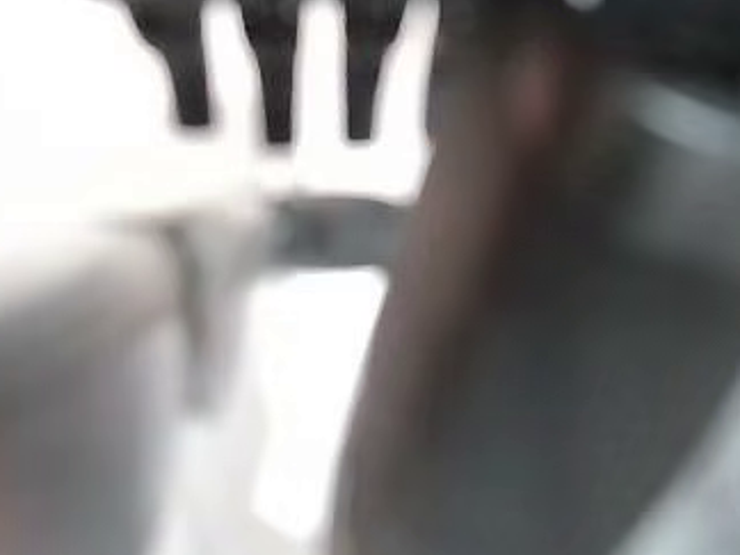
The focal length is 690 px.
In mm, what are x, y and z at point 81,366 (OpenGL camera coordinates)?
(-33, -10, -78)

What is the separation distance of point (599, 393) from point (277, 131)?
156mm

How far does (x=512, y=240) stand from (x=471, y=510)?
0.033 meters

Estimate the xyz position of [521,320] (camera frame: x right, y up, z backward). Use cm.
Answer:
(1.2, -0.3, -5.6)

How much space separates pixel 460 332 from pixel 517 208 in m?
0.014

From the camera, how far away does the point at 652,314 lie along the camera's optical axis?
0.169 ft

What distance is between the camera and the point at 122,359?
88 millimetres

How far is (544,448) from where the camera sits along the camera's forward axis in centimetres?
6.3

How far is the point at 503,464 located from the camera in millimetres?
66

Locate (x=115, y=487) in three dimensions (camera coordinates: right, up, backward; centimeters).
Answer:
(-2.8, -2.2, -7.6)

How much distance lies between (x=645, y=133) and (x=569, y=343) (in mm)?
19

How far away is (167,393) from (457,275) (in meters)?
0.059

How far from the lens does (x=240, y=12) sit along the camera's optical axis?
159 mm

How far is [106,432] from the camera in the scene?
7.8cm

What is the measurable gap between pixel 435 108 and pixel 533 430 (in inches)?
1.15

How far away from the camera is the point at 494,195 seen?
0.171 feet

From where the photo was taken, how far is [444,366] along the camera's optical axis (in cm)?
6.3

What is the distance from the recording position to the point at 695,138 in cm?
4.3
